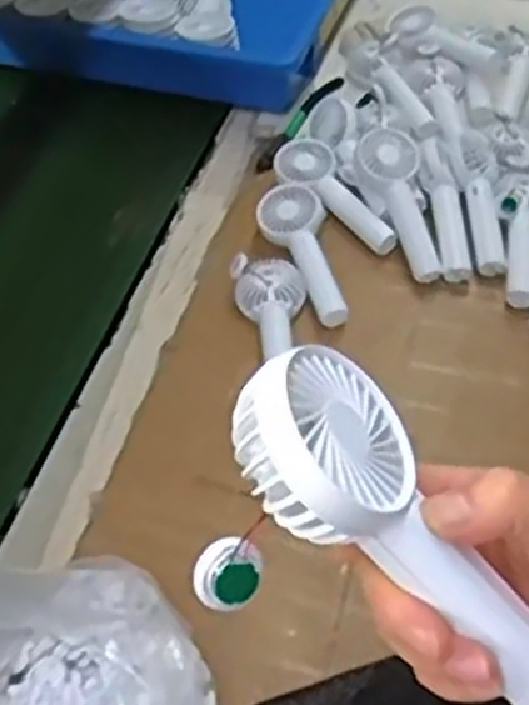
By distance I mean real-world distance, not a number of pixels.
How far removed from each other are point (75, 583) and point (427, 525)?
1.239ft

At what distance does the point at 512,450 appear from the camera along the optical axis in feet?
2.566

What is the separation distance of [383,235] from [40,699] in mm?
460

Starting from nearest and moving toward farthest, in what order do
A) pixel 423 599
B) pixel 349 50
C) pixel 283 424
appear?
pixel 283 424 → pixel 423 599 → pixel 349 50

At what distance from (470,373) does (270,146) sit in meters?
0.317

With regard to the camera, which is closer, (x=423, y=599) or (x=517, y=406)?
(x=423, y=599)

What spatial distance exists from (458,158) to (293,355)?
2.031ft

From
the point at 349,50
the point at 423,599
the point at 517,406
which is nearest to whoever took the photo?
the point at 423,599

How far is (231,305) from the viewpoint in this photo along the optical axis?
855 millimetres

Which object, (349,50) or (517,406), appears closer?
(517,406)

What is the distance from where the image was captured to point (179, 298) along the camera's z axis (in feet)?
2.838

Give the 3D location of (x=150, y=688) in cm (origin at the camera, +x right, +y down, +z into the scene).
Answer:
(-6.5, 19.1, 59.9)

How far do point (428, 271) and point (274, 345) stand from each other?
5.93 inches

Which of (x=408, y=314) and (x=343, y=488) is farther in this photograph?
(x=408, y=314)

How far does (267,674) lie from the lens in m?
0.676

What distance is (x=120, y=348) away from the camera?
835 millimetres

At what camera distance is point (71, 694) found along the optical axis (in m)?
0.611

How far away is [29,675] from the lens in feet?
2.028

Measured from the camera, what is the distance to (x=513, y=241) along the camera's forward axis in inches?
33.57

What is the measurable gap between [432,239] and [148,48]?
1.111 feet

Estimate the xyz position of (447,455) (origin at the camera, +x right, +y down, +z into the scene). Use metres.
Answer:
(0.143, 0.079, 0.795)

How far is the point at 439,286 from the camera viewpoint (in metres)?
0.852

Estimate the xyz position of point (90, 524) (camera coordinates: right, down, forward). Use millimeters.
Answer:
(-126, 123, 743)
